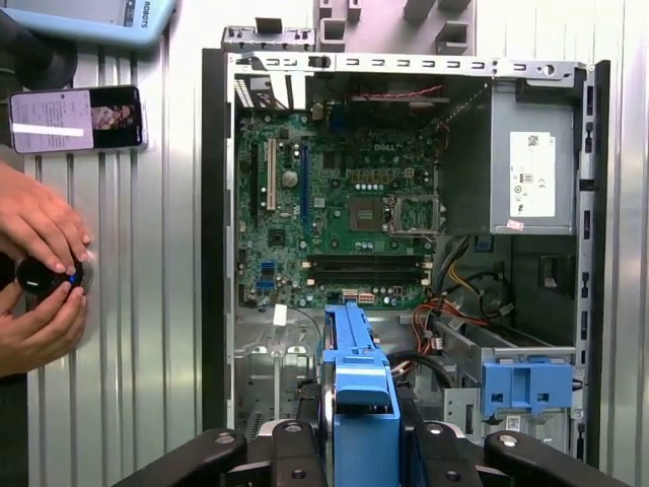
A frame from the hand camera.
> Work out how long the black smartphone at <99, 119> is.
16.6 cm.
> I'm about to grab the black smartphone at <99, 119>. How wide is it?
7.5 cm.
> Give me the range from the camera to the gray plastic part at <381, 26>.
50.7 cm.
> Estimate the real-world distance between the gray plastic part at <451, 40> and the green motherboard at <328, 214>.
26.4 cm.
